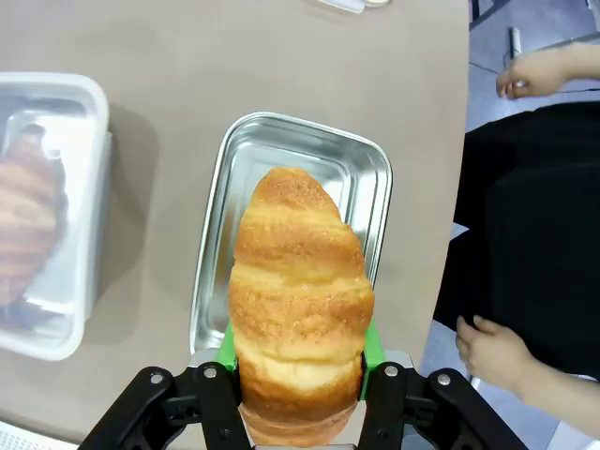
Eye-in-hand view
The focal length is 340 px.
Q1. What's the camera depth reading for point x=214, y=366?
1) 102 mm
2) 161 mm
3) 64 mm
4) 41 mm
A1. 1)

Q2. So how far away from us is the golden croissant-shaped bread near x=300, y=291 in this picture?
1) 173 mm
2) 102 mm
A2. 2)

Q3. Depth of point x=200, y=161 from the viewer?
1) 257 mm
2) 480 mm
A3. 1)

Q4. Are the camera and point x=85, y=164 separated by more than 480 mm?
1) Yes
2) No
A4. 2)

